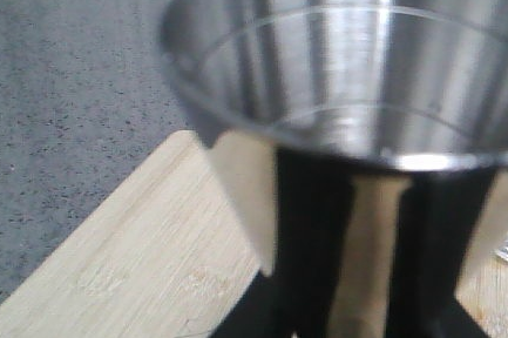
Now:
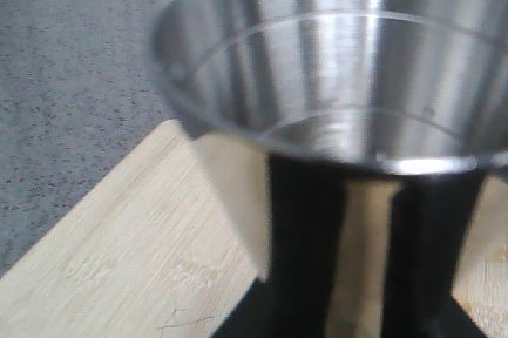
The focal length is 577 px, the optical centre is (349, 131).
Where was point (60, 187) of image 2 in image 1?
[73, 198]
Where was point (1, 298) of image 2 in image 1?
[16, 310]
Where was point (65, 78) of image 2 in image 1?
[77, 90]
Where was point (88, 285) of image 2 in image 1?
[102, 296]
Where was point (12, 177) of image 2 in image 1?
[26, 190]
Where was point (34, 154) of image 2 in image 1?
[47, 166]
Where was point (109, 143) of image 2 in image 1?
[121, 155]
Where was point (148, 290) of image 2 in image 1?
[161, 300]
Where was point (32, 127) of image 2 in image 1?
[45, 139]
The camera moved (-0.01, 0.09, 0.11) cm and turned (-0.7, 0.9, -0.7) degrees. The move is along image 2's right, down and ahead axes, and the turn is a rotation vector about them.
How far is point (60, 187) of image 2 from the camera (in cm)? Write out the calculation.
Match in image 1: (73, 198)
Lens distortion: small
Without the rotation = (73, 198) rotated by (0.7, -0.9, 0.7) degrees = (61, 188)
Disparity in x = 61 - 60 = 1 px, too small to triangulate
Depth by eye ~ 29.6 cm
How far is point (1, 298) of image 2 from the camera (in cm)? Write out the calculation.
Match in image 1: (16, 310)
Lens distortion: too large to triangulate
Depth by eye ~ 21.4 cm
